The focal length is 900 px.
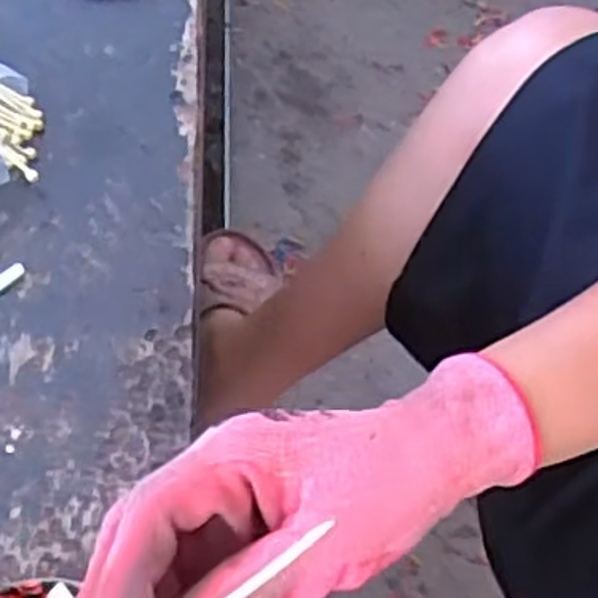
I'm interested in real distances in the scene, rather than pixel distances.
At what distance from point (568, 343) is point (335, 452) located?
0.358 ft

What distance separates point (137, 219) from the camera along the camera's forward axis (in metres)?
0.453

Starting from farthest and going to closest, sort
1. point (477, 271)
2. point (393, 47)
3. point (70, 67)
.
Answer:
1. point (393, 47)
2. point (477, 271)
3. point (70, 67)

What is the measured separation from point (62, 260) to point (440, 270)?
0.262 meters

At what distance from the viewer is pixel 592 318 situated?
36.9 cm

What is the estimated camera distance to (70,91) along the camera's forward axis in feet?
1.639

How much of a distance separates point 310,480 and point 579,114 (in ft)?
0.979

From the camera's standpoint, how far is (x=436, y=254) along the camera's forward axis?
59.8 cm

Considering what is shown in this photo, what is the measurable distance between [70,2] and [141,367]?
264 mm

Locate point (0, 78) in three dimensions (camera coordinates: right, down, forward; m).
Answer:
(-0.167, -0.123, 0.484)

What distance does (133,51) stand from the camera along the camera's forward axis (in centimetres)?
51.6

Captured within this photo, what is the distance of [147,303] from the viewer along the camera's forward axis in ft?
1.396

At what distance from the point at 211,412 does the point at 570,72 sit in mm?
386

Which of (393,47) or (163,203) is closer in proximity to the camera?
(163,203)

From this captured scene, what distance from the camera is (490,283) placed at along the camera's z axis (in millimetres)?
563

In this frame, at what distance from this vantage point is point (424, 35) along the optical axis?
4.133 feet

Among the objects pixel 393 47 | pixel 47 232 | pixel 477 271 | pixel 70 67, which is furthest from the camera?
pixel 393 47

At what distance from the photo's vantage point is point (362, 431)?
12.81 inches

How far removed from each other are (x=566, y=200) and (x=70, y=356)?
0.281m

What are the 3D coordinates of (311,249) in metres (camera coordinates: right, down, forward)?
(0.015, -0.064, 1.105)

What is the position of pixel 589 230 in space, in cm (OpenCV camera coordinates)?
(16.2, -4.0, 50.9)

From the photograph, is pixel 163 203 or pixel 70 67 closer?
pixel 163 203

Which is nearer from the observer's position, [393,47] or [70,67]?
[70,67]
